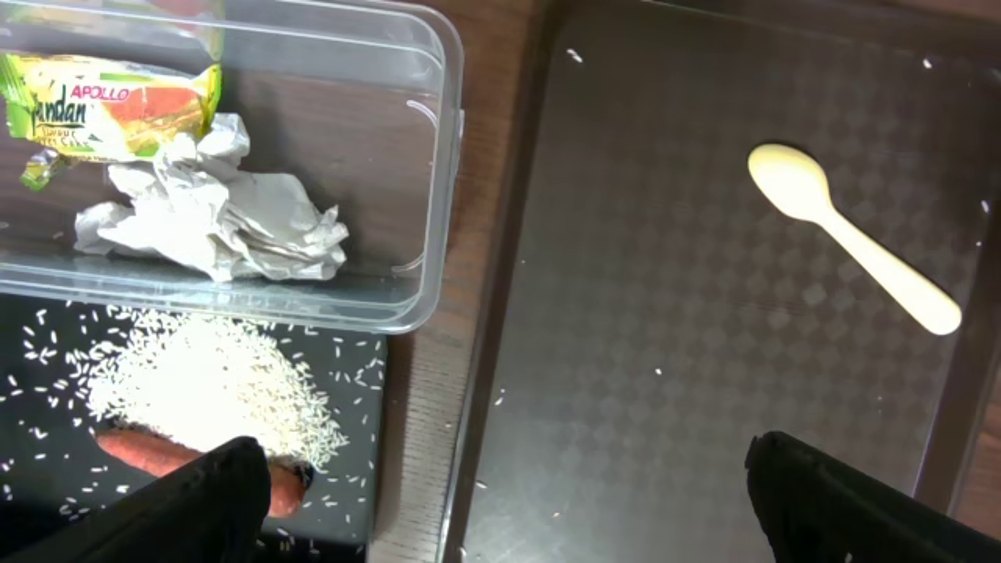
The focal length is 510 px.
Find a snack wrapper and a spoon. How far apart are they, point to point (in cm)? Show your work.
Snack wrapper: pixel (102, 108), depth ≈ 27.7 cm
Spoon: pixel (787, 172), depth ≈ 29.7 cm
Gap across the image ≈ 39.0 cm
Depth gap = 29.7 − 27.7 = 2.0 cm
Straight-line distance = √(gap across the image² + depth gap²) = √(39.0² + 2.0²) = 39.1 cm
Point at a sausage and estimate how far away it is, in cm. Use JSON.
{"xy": [144, 451], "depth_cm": 30.9}
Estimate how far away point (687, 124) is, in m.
0.296
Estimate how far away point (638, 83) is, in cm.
29.4
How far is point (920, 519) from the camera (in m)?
0.062
